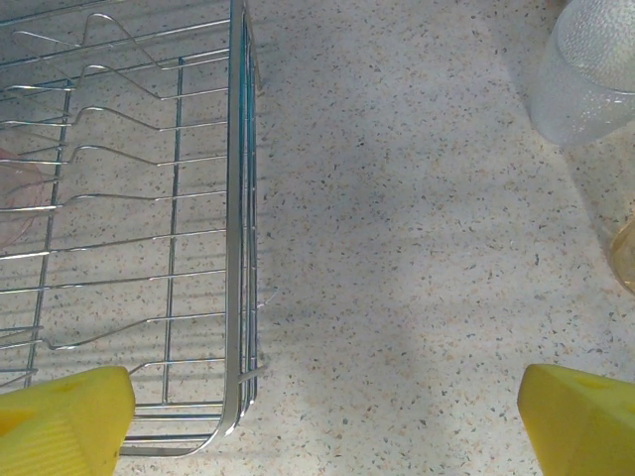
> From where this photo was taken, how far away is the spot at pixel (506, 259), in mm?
265mm
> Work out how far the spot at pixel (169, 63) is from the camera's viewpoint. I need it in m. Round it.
0.37m
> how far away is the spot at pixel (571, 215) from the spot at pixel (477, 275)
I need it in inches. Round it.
3in
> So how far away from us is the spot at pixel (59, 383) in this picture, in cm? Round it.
8cm
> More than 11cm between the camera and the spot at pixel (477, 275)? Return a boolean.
True
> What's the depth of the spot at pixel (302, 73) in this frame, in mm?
336mm
